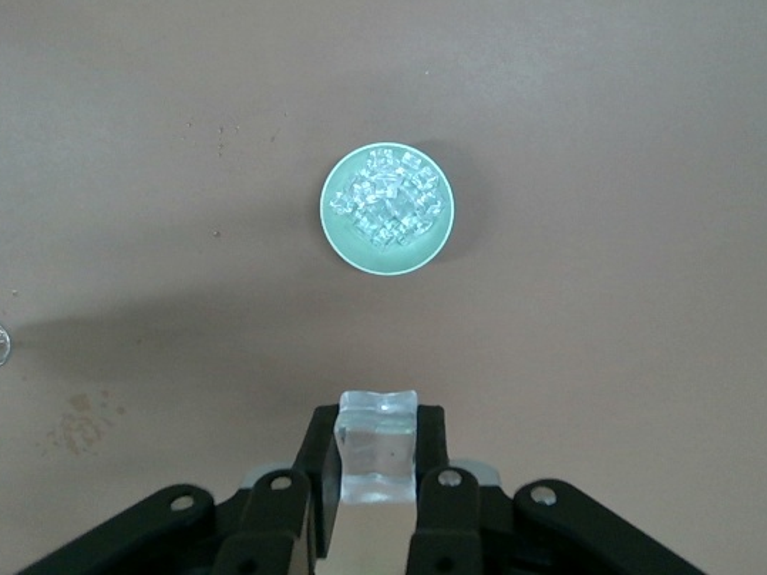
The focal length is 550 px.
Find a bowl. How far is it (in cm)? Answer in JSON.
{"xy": [336, 234], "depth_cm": 56.7}
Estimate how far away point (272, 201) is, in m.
0.60
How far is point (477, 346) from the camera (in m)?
0.63
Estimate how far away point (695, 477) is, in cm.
65.6
